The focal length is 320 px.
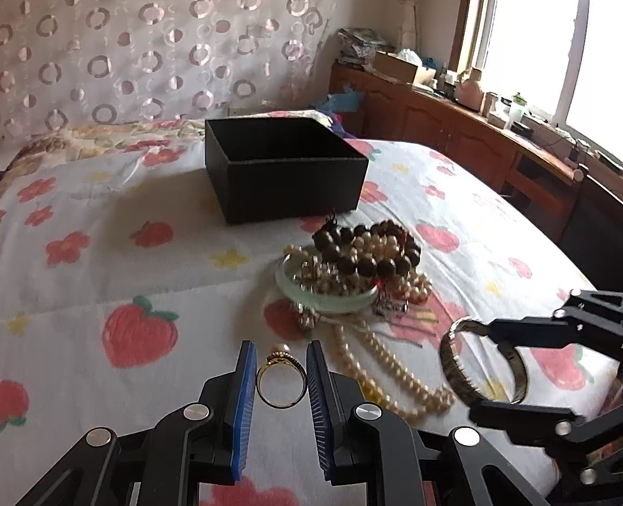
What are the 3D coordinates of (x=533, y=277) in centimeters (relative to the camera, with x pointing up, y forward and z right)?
(-2.3, 28.9, 24.2)

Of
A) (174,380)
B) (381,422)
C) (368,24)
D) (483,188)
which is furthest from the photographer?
(368,24)

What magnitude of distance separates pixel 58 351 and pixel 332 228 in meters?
0.214

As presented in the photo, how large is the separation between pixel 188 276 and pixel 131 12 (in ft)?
6.621

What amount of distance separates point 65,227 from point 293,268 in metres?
0.213

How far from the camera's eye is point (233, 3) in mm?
1526

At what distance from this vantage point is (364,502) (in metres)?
0.118

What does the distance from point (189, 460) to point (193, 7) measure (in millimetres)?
2173

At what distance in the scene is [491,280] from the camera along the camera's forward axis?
27.1 centimetres

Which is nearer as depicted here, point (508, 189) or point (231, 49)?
point (508, 189)

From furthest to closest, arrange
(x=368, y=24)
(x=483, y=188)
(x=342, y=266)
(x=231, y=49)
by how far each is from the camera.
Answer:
(x=368, y=24) → (x=231, y=49) → (x=483, y=188) → (x=342, y=266)

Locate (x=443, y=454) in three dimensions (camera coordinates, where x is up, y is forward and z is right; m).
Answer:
(-0.051, 0.066, 0.036)

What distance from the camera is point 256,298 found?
0.209m

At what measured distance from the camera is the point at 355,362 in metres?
0.179

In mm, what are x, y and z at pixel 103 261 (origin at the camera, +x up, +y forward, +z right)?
(-5, 209, -157)

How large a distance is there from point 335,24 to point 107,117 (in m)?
1.672

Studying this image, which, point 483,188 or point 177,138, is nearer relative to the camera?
point 483,188

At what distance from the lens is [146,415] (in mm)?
132

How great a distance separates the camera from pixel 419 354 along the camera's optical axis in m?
0.194

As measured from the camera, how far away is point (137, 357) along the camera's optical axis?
0.513 feet

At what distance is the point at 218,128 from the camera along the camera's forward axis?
320 millimetres

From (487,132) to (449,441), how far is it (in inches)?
60.48
